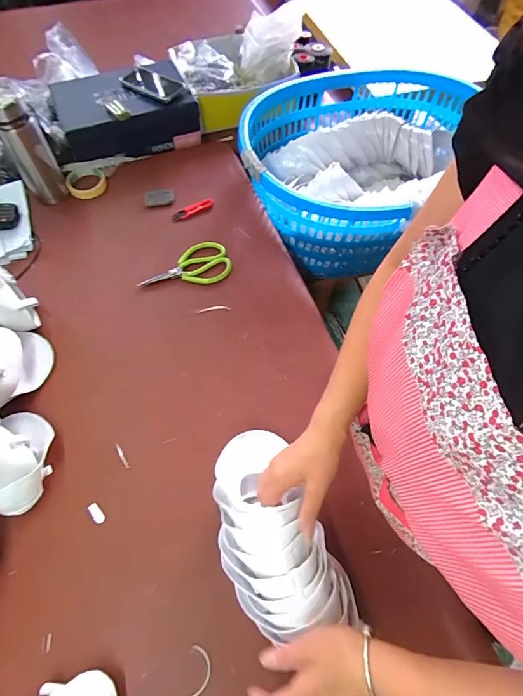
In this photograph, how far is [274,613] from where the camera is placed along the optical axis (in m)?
0.450

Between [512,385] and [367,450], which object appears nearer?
[512,385]

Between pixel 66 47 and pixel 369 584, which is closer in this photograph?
pixel 369 584

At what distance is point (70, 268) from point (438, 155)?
0.965 metres

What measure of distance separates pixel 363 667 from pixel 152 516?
13.42 inches

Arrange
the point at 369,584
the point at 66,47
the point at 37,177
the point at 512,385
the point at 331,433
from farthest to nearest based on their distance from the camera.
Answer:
the point at 66,47
the point at 37,177
the point at 369,584
the point at 331,433
the point at 512,385

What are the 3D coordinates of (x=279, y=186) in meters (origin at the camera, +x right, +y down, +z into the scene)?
(0.033, -0.311, 0.732)

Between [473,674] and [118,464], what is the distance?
1.662 feet

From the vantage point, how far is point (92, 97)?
0.897m

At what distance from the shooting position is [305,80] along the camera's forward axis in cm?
89.0

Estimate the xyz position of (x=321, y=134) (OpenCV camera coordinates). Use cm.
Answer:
(14.5, -52.2, 93.2)

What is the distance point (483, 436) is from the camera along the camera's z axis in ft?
0.701

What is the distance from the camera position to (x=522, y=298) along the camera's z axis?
20.6cm

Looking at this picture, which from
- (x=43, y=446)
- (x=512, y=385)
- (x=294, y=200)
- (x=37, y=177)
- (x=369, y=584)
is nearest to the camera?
(x=512, y=385)

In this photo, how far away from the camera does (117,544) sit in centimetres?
55.0

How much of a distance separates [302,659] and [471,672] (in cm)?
15.9

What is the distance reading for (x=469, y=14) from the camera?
201.9 cm

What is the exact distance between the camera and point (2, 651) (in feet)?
1.577

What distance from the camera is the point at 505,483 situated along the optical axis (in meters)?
0.211

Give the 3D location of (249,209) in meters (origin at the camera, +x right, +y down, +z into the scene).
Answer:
(-0.029, -0.315, 0.857)

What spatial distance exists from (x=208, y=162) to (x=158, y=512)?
793mm

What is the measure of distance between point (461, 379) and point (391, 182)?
3.148ft

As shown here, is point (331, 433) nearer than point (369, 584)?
Yes
